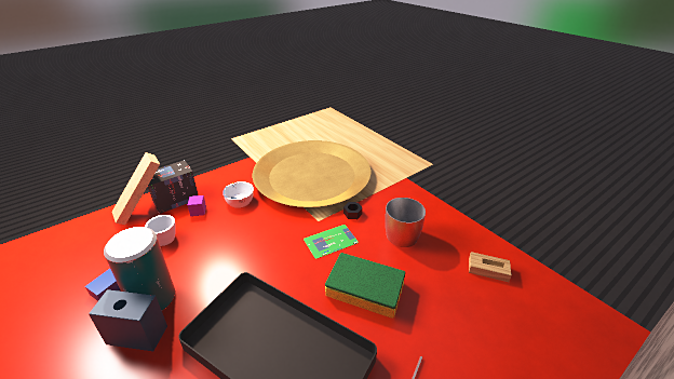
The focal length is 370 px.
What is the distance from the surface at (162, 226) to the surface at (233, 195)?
approximately 0.150 meters
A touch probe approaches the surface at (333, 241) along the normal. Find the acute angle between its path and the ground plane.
approximately 90°
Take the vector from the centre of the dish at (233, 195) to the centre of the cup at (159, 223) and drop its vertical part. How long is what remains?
approximately 0.159 meters
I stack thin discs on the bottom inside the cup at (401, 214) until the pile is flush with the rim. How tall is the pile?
approximately 0.060 meters
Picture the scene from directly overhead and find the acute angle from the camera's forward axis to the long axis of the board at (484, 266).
approximately 73°
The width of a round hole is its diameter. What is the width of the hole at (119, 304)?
approximately 0.016 meters
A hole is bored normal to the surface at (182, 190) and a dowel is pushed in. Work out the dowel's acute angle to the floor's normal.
approximately 90°
